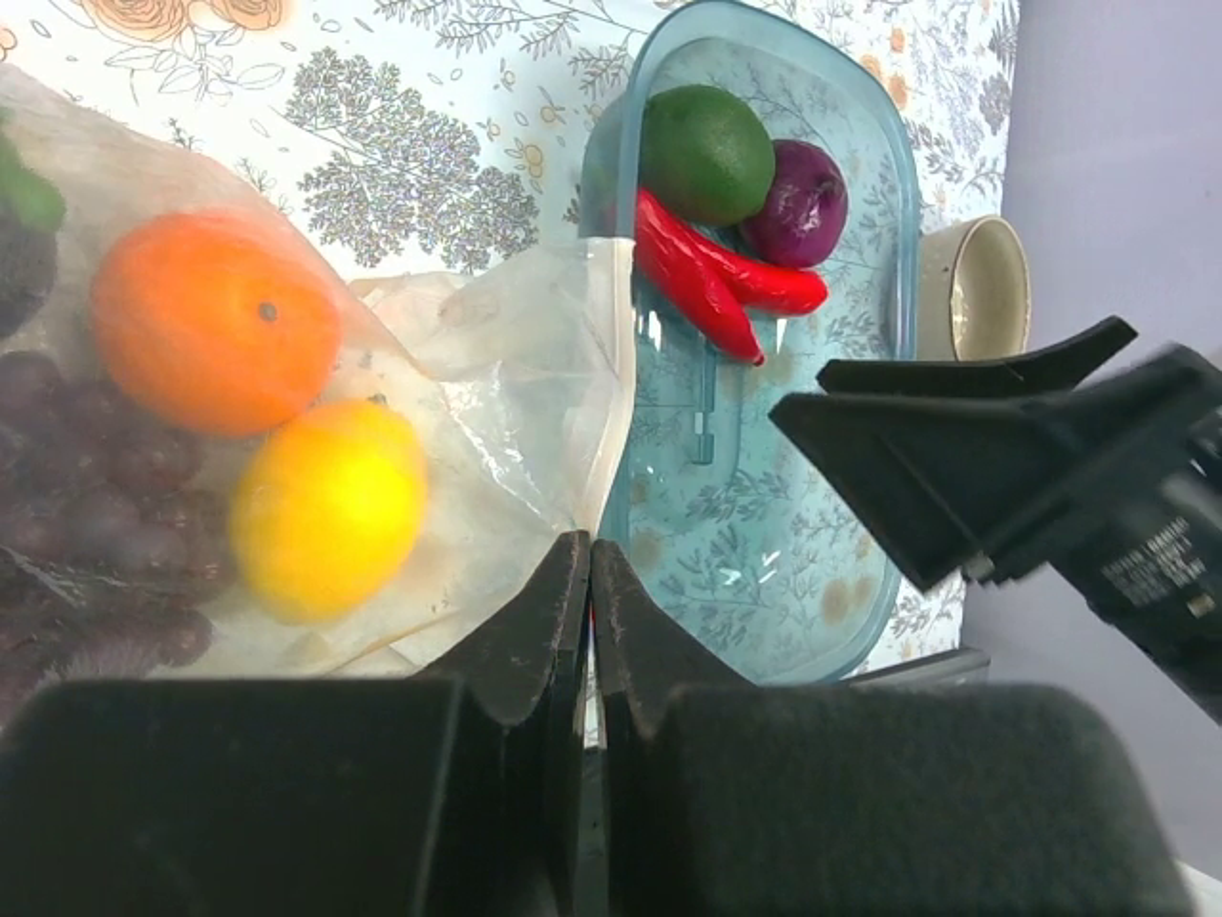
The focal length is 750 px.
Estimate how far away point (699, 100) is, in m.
0.383
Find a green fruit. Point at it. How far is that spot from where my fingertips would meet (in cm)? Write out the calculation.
Where the fingertips would meet: pixel (589, 556), depth: about 14.9 cm
Green fruit: pixel (707, 148), depth: about 38.3 cm
Ahead = object depth - fingertip depth = 38.3 - 14.9 = 23.4 cm
Right of the fingertips: about 5.9 cm
Down from the fingertips: about -18.1 cm
Total distance = sqrt(ahead^2 + right^2 + down^2) = sqrt(23.4^2 + 5.9^2 + (-18.1)^2) = 30.2 cm
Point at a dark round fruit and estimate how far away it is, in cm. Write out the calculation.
Pixel: (155, 459)
Edges: (155, 426), (155, 491)
Span in the image = 491 - 426 = 65 px
Real span: about 2.1 cm
Depth = focal length * real span / span in the image = 750 * 2.1 / 65 = 24.2 cm
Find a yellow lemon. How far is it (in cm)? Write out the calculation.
Pixel: (333, 495)
Edges: (242, 571), (419, 447)
Span in the image = sqrt((419 - 242)^2 + (571 - 447)^2) = 216 px
Real span: about 7.4 cm
Depth = focal length * real span / span in the image = 750 * 7.4 / 216 = 25.7 cm
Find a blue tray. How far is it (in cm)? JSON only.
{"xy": [739, 539], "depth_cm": 51.0}
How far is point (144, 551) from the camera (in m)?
0.238
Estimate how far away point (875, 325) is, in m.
0.597
